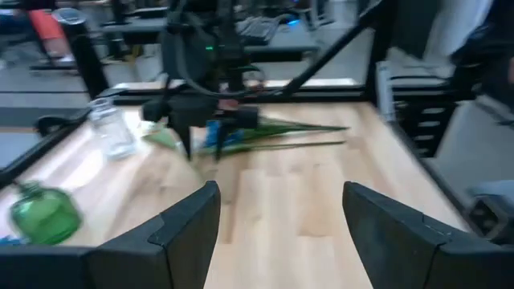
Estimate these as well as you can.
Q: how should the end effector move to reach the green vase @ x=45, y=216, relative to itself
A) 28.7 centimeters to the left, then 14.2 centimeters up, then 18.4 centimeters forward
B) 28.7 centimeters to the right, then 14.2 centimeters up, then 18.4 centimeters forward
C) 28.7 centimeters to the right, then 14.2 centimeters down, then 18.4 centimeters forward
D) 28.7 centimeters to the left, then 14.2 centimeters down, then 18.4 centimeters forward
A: D
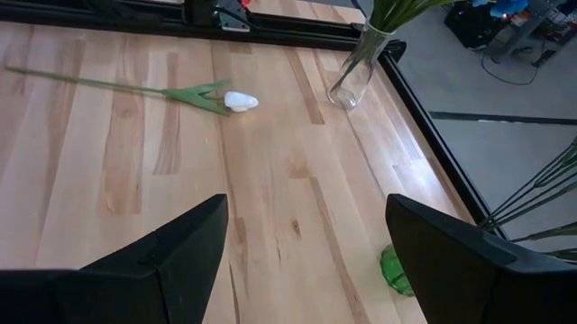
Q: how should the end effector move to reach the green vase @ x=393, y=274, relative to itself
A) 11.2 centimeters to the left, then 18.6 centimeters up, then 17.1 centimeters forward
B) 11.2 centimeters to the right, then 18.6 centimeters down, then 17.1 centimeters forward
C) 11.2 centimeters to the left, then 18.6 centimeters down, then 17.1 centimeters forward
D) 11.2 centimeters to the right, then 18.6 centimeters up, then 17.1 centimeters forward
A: B
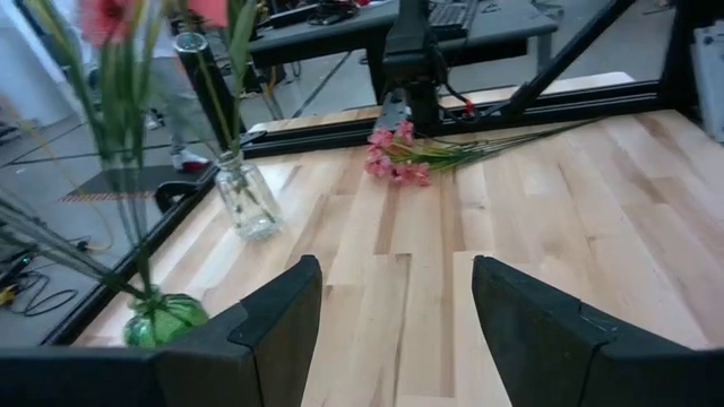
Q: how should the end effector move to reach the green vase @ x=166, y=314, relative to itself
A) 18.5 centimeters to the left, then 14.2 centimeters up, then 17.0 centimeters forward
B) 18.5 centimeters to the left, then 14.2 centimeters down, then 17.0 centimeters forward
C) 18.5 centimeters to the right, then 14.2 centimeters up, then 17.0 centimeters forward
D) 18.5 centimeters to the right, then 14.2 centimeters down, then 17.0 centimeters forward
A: B
